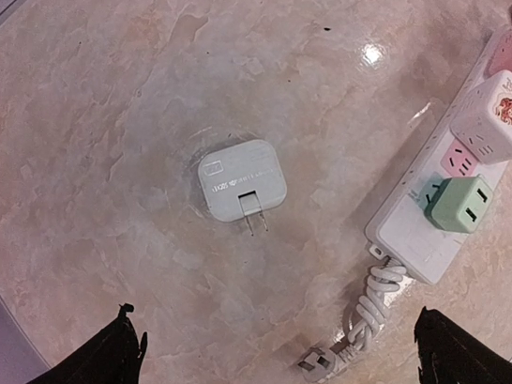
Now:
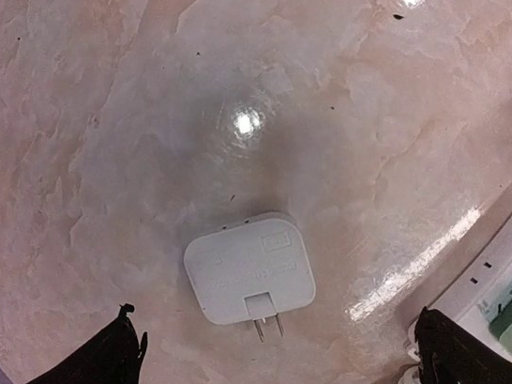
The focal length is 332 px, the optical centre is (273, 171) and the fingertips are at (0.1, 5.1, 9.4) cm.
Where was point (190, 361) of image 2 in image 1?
[196, 270]
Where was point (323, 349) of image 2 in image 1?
[298, 251]
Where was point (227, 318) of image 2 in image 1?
[226, 215]
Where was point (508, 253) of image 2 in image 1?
[423, 159]
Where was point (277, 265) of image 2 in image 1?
[260, 170]
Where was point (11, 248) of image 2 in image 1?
[55, 190]
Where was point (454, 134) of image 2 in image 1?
[370, 94]
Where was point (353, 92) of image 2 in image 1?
[301, 72]
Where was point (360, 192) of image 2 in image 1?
[311, 130]
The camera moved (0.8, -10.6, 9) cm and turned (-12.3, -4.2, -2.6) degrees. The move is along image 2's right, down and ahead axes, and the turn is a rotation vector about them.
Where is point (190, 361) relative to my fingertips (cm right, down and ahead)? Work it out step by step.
In image 1: (196, 270)
Lens distortion: too large to triangulate
Estimated depth ~ 19.3 cm
Right of the camera ~ -5.5 cm
Down from the camera ~ 12.8 cm
From the fingertips = (right, down, depth) - fingertips = (-5.5, 12.8, 19.3) - (0.1, 5.1, 9.4) = (-5.6, 7.7, 9.9) cm
Would closing now pinch that exact spot? no
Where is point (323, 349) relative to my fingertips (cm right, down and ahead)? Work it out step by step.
In image 1: (298, 251)
Lens distortion: too large to triangulate
Estimated depth ~ 19.1 cm
Right of the camera ~ 3.3 cm
Down from the camera ~ 11.5 cm
From the fingertips = (right, down, depth) - fingertips = (3.3, 11.5, 19.1) - (0.1, 5.1, 9.4) = (3.2, 6.4, 9.7) cm
Would closing now pinch that exact spot? no
